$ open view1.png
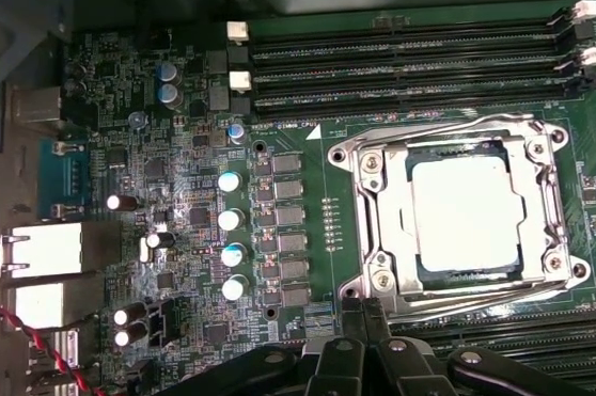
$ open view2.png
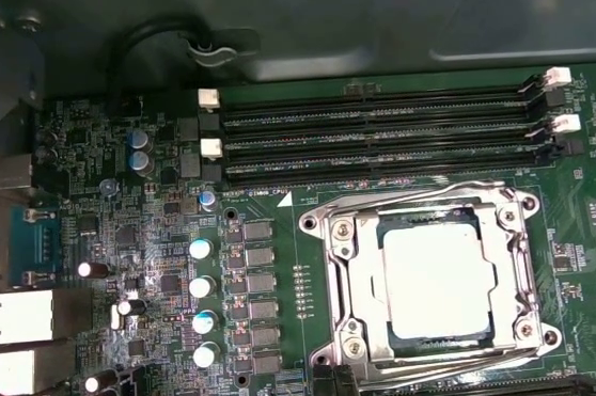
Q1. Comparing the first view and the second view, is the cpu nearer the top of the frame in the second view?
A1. no

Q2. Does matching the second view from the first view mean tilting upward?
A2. yes

